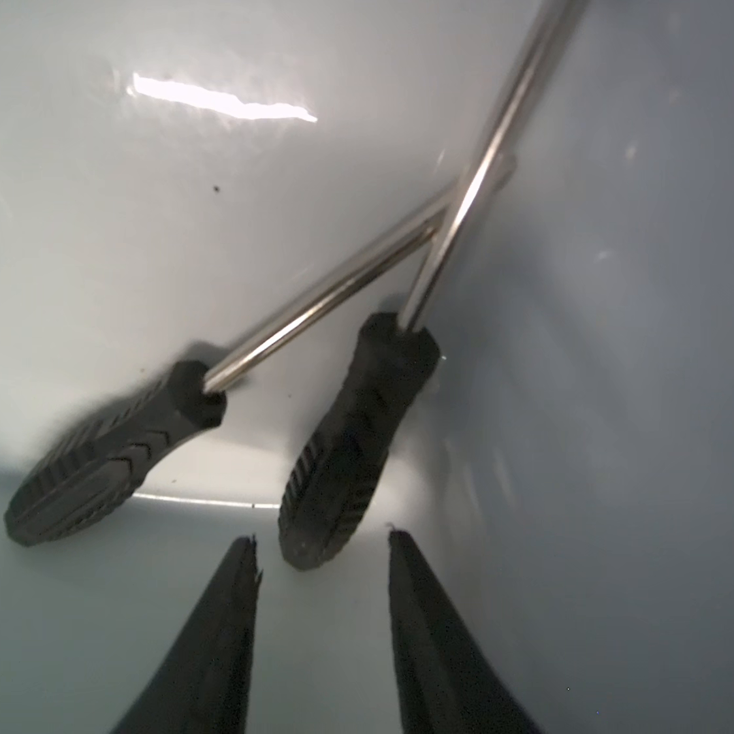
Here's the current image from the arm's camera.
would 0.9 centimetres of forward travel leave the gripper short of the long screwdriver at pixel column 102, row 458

yes

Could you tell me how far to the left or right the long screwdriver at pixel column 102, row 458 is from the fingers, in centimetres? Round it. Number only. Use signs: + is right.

-6

